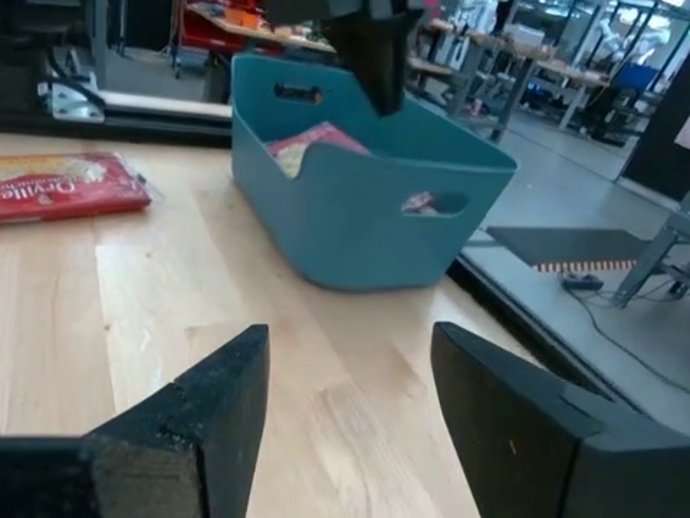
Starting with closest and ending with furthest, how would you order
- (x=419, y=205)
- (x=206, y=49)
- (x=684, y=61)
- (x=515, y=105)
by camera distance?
(x=419, y=205)
(x=206, y=49)
(x=515, y=105)
(x=684, y=61)

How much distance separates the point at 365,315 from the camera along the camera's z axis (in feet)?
1.152

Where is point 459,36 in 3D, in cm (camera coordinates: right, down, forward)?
(75.9, -149.5, 320.5)

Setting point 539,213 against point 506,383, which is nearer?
point 506,383

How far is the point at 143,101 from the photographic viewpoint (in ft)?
1.921

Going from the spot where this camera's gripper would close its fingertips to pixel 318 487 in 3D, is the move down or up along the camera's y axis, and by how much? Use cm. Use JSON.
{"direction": "down", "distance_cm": 9.0}

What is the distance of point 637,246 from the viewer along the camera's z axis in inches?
127.65

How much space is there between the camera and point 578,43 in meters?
5.153

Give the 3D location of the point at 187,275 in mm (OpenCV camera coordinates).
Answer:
(-115, 12, 329)

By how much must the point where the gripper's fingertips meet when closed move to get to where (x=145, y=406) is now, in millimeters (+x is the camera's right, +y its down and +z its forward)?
(-29, 2, -46)

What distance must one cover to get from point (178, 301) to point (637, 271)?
2.626m

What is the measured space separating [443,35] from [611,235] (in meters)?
1.818

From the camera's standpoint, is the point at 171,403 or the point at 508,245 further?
the point at 508,245

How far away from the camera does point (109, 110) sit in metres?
0.499

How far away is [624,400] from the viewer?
31.6cm

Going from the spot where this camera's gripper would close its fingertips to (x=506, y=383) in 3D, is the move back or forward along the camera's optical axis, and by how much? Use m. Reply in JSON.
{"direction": "back", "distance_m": 0.034}

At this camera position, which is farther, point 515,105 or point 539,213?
point 515,105

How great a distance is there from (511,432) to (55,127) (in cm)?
51.6

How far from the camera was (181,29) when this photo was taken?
3.087m

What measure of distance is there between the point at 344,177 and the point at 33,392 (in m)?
0.208

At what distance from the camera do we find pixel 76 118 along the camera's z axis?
1.494ft

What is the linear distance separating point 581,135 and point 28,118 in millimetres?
6369

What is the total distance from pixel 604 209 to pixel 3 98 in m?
4.103

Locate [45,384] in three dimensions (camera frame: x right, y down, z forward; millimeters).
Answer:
(-151, 63, 220)

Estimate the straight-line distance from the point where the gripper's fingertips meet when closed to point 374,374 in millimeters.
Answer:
198

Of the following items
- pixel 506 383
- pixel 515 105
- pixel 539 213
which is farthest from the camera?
pixel 515 105

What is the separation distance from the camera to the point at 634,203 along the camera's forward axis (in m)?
4.202
